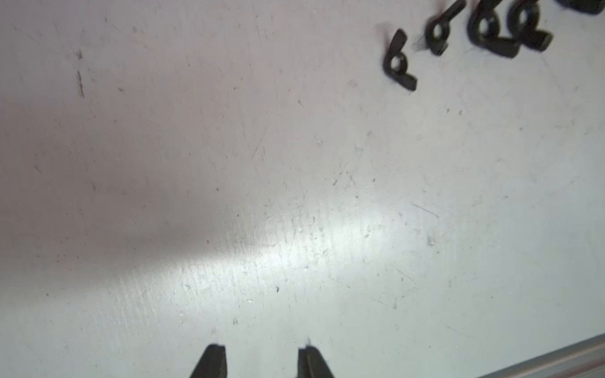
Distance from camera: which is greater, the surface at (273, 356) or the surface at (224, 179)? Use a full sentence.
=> For the surface at (273, 356) versus the surface at (224, 179), the deeper object is the surface at (273, 356).
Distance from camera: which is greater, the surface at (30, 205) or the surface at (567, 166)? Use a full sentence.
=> For the surface at (30, 205) versus the surface at (567, 166), the deeper object is the surface at (567, 166).
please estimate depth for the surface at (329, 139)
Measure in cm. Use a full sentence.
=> Looking through the camera, the surface at (329, 139) is about 15.7cm away.
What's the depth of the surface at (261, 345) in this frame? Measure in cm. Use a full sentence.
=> The camera is separated from the surface at (261, 345) by 16.4cm.
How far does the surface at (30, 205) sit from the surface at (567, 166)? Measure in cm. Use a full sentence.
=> The surface at (30, 205) lies at a distance from the surface at (567, 166) of about 29.7cm.
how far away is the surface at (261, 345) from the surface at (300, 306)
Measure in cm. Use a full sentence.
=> A string stretched from the surface at (300, 306) to the surface at (261, 345) would measure 3.0cm.
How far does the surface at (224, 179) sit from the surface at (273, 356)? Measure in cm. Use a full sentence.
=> The actual distance between the surface at (273, 356) and the surface at (224, 179) is close to 9.9cm.
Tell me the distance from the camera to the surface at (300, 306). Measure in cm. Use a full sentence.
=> The surface at (300, 306) sits 16.8cm from the camera.
